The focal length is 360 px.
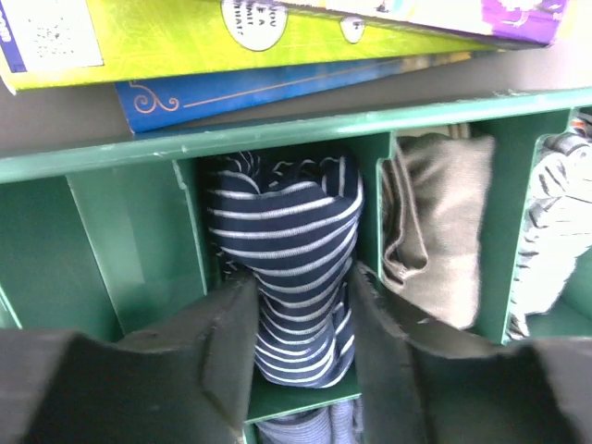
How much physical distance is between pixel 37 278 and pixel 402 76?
17.4 cm

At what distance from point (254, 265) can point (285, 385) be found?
0.207 feet

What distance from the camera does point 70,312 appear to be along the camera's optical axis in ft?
0.478

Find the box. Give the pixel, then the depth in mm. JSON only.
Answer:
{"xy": [231, 37], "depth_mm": 124}

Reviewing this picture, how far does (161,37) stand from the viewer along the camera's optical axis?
0.120 m

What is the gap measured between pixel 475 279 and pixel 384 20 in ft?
0.356

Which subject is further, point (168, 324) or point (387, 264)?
point (387, 264)

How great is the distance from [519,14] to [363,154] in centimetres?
7.0

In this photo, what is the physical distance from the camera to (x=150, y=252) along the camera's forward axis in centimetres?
17.7

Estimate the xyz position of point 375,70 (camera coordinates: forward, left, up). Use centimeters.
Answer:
(16.3, -3.4, 6.9)

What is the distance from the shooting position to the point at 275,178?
12.3 centimetres

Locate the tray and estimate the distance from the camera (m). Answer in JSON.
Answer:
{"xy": [277, 139], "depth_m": 0.088}

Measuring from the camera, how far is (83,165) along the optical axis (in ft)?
0.269

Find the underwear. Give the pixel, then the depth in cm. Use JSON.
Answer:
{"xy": [287, 268], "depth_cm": 11.7}

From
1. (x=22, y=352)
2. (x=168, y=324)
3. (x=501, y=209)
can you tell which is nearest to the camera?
(x=22, y=352)

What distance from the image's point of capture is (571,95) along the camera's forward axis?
100 mm

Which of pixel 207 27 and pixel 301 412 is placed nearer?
pixel 207 27

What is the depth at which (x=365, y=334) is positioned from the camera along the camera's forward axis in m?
0.114

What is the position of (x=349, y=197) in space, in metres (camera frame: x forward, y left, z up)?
(0.115, -0.015, 0.008)

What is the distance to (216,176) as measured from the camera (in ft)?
0.384
